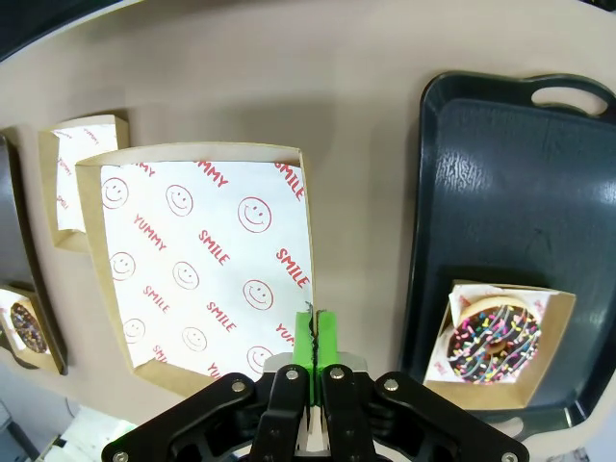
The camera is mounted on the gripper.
**Quick one: the spot at (516, 380) or the spot at (145, 177), which is farther out from the camera?**
The spot at (516, 380) is more distant.

**Tell me the distance from the viewpoint to the spot at (66, 54). (in cm)**
Its depth is about 28.7 centimetres.

**How far into the scene is the spot at (402, 365), counting from the camera (cm)?**
Approximately 33.2 centimetres.

**Compute the depth of the spot at (140, 130) in camera coordinates. (in cm)**
I'd estimate 30.6 centimetres.

**Depth reading at the spot at (275, 395) (cm)?**
That's 9.1 centimetres.

